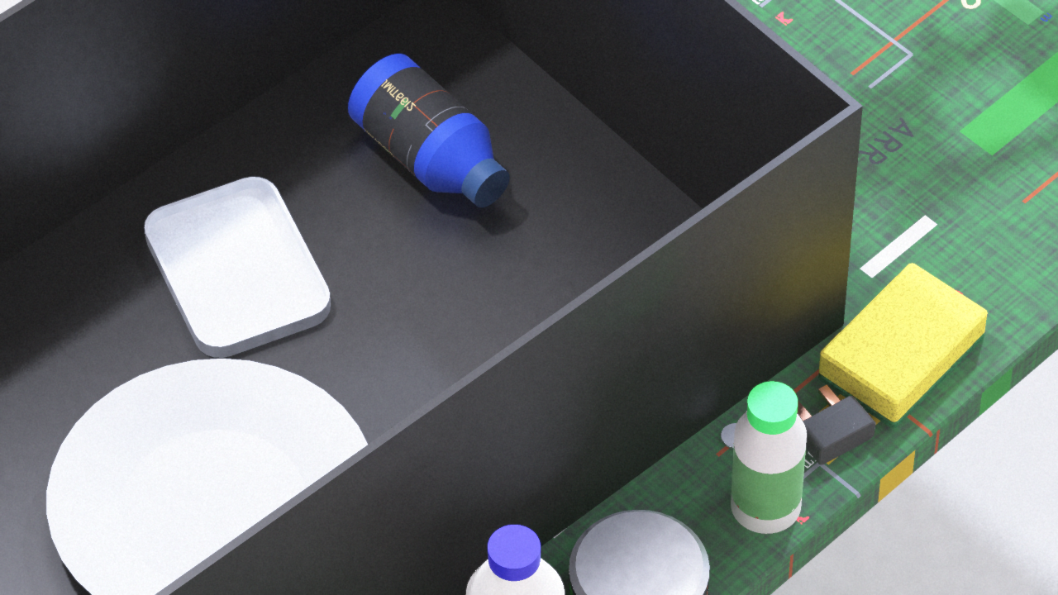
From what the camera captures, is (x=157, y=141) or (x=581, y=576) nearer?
(x=581, y=576)

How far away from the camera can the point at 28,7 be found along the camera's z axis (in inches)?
98.57

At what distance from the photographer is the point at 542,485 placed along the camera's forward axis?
8.110ft

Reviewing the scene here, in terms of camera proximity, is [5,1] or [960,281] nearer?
[960,281]

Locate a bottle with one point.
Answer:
(427, 130)

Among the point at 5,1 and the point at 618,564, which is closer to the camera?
the point at 618,564

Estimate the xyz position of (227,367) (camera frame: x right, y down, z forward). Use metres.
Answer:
(-0.190, 0.044, 2.580)

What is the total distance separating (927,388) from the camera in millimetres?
2580

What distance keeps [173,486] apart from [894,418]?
45.2cm

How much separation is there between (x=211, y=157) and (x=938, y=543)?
914 millimetres

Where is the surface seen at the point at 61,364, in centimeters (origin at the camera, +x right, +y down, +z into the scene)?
(-29.7, 4.3, 260.6)

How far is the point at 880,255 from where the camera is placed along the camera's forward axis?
265.6 centimetres

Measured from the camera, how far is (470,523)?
2.44m

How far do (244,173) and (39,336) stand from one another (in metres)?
0.18

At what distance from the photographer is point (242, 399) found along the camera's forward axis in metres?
2.57

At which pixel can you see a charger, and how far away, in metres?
[836,426], 2.553 metres

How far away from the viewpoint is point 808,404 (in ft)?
8.48

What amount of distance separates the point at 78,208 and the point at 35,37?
7.12 inches

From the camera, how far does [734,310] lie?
98.48 inches
